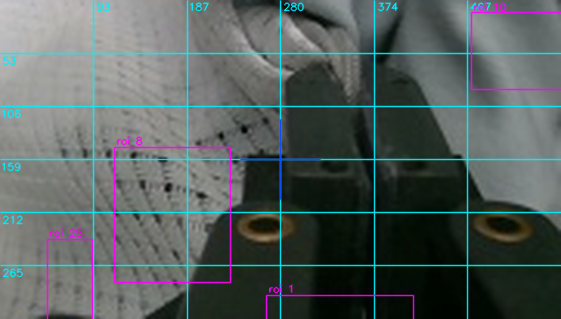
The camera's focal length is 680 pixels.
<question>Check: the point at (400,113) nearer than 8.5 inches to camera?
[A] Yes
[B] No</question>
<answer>A</answer>
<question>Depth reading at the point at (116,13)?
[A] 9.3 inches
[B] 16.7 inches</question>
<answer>A</answer>
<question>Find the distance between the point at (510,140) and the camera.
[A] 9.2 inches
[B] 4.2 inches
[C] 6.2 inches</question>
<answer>B</answer>
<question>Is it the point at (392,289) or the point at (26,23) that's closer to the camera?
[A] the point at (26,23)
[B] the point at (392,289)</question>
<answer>B</answer>
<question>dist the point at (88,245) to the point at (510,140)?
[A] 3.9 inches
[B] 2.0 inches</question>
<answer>A</answer>
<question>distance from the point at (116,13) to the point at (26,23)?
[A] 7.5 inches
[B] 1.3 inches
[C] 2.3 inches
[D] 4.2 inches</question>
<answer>B</answer>
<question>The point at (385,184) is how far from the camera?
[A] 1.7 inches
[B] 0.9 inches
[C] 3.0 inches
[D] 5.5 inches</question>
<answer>C</answer>
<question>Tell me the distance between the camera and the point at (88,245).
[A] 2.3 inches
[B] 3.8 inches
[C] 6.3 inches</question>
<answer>C</answer>
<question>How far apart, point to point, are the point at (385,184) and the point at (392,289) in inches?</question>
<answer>0.5 inches.</answer>
